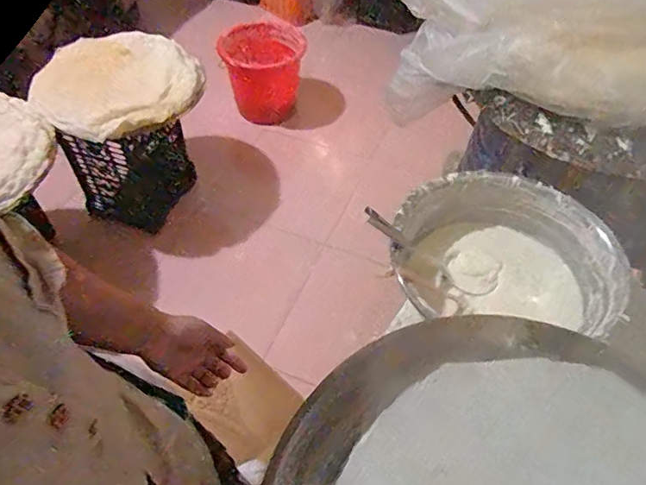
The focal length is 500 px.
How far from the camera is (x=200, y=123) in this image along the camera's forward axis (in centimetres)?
211.2

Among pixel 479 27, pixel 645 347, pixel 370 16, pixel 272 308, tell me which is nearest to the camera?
pixel 645 347

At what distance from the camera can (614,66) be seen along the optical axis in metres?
0.914

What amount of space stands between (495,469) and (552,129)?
0.723m

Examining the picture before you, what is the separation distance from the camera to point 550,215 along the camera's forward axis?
39.93 inches

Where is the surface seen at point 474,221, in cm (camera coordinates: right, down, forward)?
(32.8, -4.6, 107.6)

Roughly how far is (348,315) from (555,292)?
83.4 centimetres

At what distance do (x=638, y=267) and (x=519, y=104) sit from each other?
390 millimetres

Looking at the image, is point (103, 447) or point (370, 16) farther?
point (370, 16)

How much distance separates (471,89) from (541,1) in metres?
0.205

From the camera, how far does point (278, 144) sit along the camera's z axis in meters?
2.207

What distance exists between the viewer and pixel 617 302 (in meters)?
0.901

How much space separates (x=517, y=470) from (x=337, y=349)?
106.4cm

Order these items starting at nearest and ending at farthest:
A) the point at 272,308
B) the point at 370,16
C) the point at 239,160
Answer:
the point at 272,308 → the point at 239,160 → the point at 370,16

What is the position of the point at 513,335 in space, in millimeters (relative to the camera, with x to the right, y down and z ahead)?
(234, 114, 610)

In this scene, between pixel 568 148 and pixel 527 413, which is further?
pixel 568 148

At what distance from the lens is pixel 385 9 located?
2430mm

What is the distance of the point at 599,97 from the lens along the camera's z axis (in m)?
0.912

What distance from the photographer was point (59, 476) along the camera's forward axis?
1.174 ft

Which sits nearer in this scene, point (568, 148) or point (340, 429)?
point (340, 429)

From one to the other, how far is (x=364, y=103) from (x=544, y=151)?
1.543 metres

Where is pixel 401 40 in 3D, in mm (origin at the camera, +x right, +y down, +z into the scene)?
(386, -995, 2448)

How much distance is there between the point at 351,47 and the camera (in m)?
2.529
